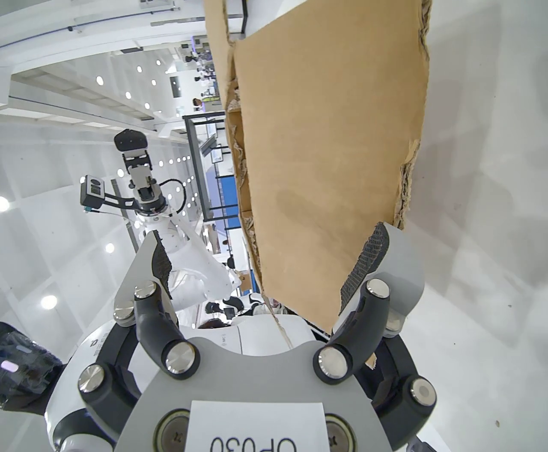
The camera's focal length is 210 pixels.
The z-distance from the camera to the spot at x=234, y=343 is 50.3 centimeters.
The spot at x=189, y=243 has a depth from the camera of 56.2 centimeters.
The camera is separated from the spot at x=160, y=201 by 45.3 centimeters.
